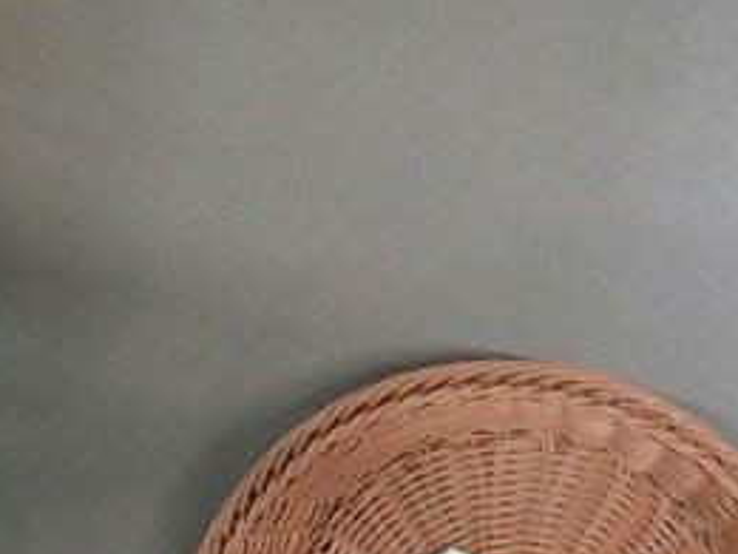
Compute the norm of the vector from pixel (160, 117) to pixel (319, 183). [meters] 0.080 meters or so.
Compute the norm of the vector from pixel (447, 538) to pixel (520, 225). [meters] 0.150 meters or so.
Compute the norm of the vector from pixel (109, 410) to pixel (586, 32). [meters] 0.287 meters or so.
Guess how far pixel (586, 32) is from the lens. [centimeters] The depth is 49.6 centimeters.
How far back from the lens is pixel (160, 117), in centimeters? Looks like 53.3 centimeters.
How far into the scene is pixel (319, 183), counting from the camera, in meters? Approximately 0.521 meters.
